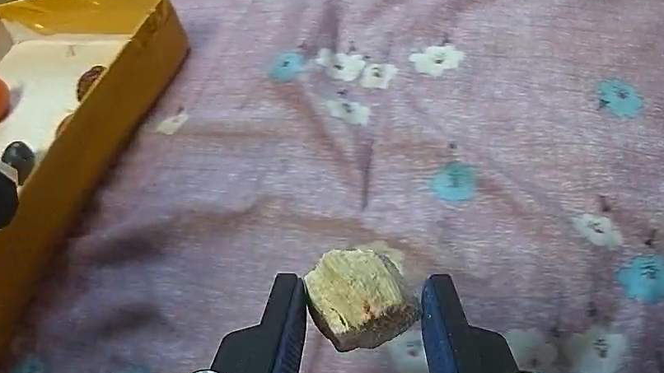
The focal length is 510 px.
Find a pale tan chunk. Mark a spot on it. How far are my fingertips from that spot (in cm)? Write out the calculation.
Where the fingertips would meet: pixel (361, 297), depth ≈ 12.9 cm
Pale tan chunk: pixel (361, 300), depth ≈ 11.1 cm
Ahead = object depth − fingertip depth = 11.1 − 12.9 = -1.8 cm
Right of the fingertips ≈ 0.0 cm
Down from the fingertips ≈ -0.4 cm
Total distance = √(ahead² + right² + down²) = √((-1.8)² + 0.0² + (-0.4)²) = 1.8 cm
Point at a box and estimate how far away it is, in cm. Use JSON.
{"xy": [97, 119], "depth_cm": 23.8}
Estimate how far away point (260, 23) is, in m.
0.298
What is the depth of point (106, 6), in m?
0.305
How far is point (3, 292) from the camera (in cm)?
19.1
